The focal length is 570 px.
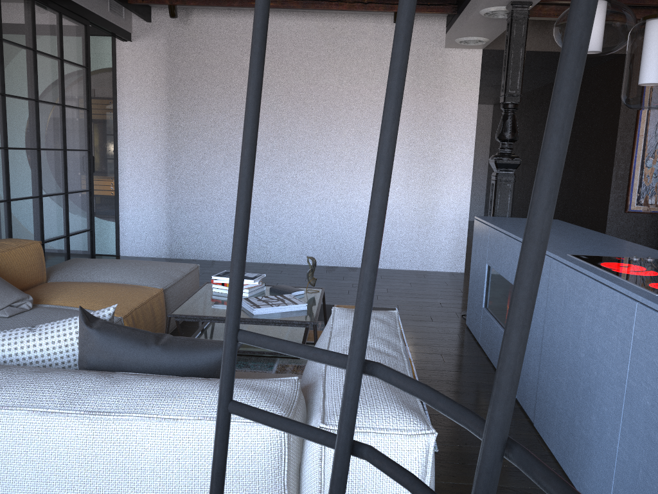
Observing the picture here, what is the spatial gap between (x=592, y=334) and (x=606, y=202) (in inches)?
188

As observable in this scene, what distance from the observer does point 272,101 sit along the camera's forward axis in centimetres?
623

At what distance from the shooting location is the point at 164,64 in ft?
20.4

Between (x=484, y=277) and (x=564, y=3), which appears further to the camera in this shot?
(x=564, y=3)

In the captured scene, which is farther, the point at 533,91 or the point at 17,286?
the point at 533,91

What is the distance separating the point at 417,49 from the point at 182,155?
2819 millimetres

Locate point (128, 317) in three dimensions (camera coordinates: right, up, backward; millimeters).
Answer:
(-1069, -356, -3042)

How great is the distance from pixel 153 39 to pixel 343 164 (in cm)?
246

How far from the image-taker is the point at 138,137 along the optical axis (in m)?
6.35

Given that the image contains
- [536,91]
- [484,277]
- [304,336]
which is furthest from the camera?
[536,91]

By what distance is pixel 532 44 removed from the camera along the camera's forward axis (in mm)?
6008

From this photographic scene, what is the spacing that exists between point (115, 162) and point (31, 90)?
6.72ft

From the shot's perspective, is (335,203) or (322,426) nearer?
(322,426)

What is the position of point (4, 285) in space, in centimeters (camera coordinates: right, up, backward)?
(-158, -17, -277)

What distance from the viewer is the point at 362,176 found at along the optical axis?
20.7 feet

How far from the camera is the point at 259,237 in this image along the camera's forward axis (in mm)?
6473

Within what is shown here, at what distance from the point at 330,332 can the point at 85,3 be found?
179 inches

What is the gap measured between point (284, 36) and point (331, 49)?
528mm

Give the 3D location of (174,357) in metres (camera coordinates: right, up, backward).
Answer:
(-0.43, -0.29, -1.58)

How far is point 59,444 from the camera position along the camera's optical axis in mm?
1285

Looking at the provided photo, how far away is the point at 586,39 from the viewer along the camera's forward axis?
0.86 feet

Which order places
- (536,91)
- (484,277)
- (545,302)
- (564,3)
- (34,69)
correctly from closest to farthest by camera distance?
1. (545,302)
2. (484,277)
3. (34,69)
4. (564,3)
5. (536,91)

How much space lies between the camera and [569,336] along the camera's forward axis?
2315 mm
